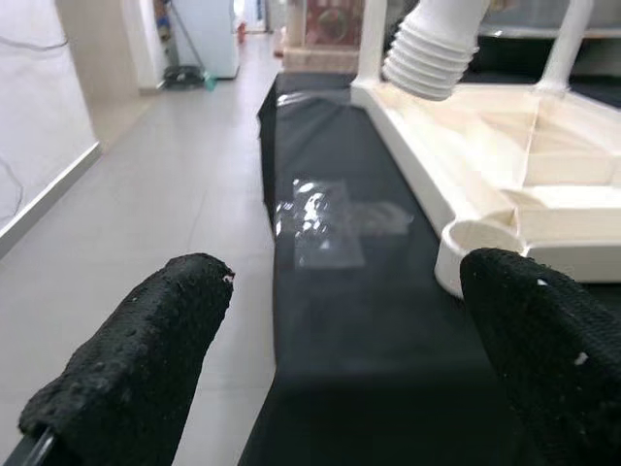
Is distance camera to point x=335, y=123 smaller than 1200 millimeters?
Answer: Yes
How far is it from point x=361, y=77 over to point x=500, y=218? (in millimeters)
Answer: 463 millimeters
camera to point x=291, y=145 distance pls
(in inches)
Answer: 20.8 inches
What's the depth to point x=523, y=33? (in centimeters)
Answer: 89.4 centimeters
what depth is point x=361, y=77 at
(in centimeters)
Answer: 67.2 centimeters
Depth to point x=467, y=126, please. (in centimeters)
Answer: 52.6 centimeters
